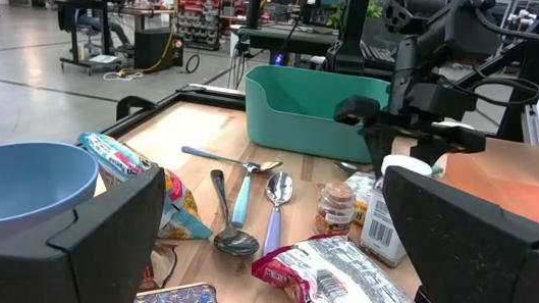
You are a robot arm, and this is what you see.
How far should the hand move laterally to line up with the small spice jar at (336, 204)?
Should be 8.8 centimetres right.

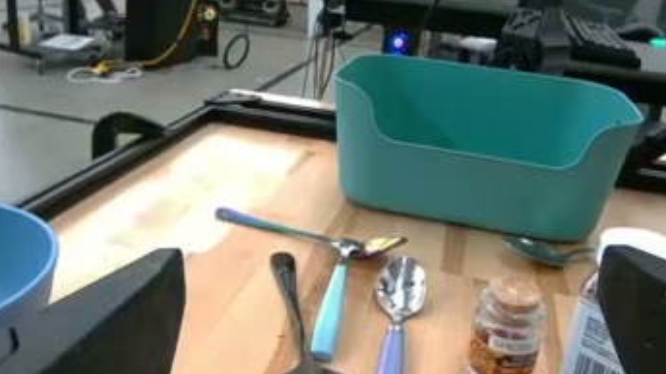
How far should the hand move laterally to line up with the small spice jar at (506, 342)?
Should be 8.6 centimetres right.

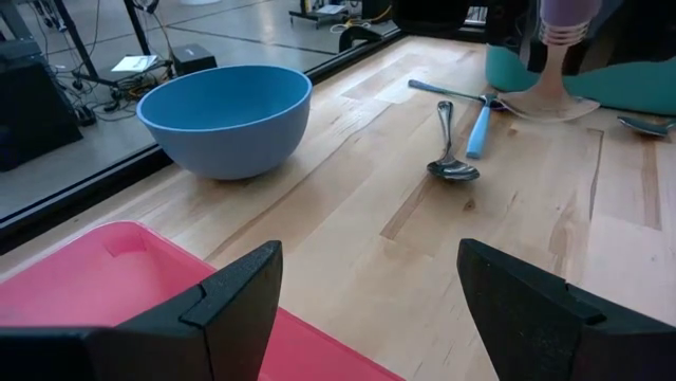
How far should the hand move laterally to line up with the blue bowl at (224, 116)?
Should be 13.7 centimetres left.

